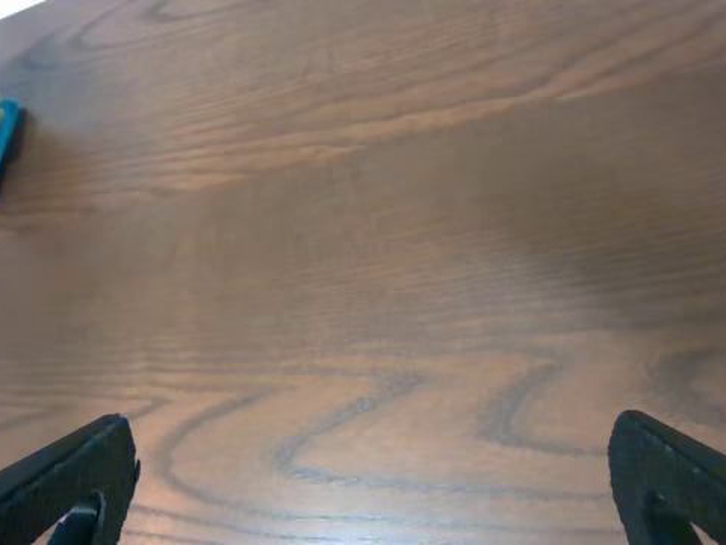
Camera-to-surface at (97,174) range?
48cm.
quick check: the surface at (646,306) or the surface at (319,270) closer to cam?
The surface at (646,306).
Which is further off, the surface at (694,111) or the surface at (133,35)?
The surface at (133,35).
